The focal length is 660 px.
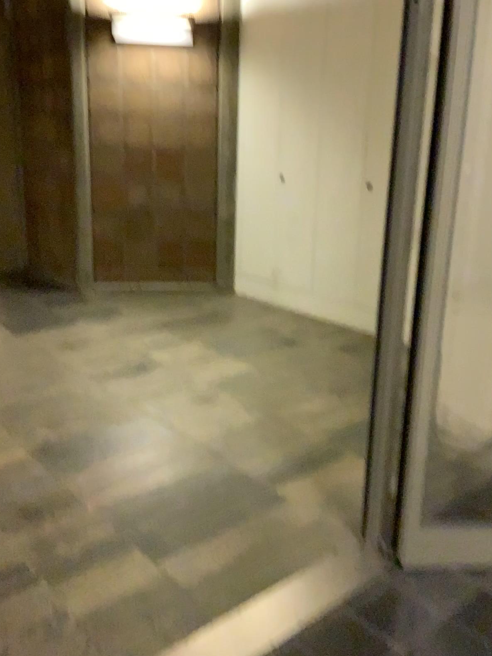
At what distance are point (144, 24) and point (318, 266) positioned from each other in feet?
7.16

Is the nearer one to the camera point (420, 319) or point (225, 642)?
point (225, 642)

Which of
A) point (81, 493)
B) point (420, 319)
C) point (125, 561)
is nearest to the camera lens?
point (420, 319)

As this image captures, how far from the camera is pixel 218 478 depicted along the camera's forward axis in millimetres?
2652

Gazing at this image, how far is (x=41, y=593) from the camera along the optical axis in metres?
1.98

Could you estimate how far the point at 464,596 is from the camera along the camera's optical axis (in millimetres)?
2024

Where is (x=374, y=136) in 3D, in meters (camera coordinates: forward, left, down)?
(4.28, -0.84, -1.26)

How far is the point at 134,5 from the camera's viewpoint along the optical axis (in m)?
4.71

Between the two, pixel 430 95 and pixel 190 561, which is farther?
pixel 190 561

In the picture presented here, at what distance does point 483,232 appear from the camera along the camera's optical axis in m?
2.75

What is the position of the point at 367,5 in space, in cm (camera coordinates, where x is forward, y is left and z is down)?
(415, -79, -208)

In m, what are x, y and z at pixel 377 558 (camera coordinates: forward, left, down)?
(2.18, -0.43, 0.75)

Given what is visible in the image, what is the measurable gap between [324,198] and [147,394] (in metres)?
2.13

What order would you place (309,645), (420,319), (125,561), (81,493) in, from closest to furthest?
(309,645)
(420,319)
(125,561)
(81,493)

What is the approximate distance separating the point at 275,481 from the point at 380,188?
239 centimetres

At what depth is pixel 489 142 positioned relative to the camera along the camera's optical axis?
2522 millimetres

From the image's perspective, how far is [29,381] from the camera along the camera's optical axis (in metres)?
3.57

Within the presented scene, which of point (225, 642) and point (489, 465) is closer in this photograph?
point (225, 642)

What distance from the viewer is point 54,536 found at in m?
2.25

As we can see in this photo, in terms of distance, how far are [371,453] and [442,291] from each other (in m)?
0.60

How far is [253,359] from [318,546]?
73.4 inches

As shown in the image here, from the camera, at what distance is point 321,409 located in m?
3.33

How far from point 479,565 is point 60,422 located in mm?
1897
